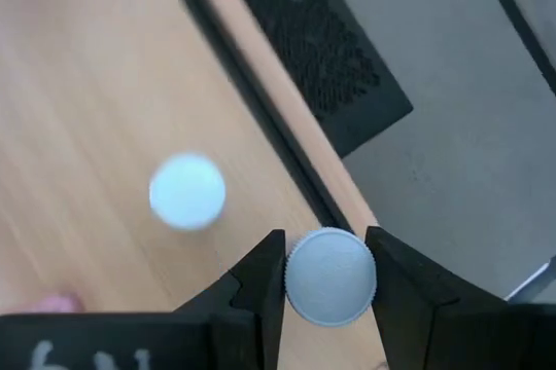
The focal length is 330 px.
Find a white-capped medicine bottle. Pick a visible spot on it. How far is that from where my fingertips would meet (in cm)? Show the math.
Where the fingertips would meet: pixel (321, 243), depth ≈ 10.9 cm
White-capped medicine bottle: pixel (331, 276), depth ≈ 9.1 cm
Forward = object depth − fingertip depth = 9.1 − 10.9 = -1.8 cm
Right of the fingertips ≈ 0.1 cm
Down from the fingertips ≈ 0.6 cm
Straight-line distance = √(forward² + right² + down²) = √((-1.8)² + 0.1² + 0.6²) = 1.9 cm
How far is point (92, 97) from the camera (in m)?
0.170
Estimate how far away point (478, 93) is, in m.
1.258
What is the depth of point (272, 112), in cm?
21.4
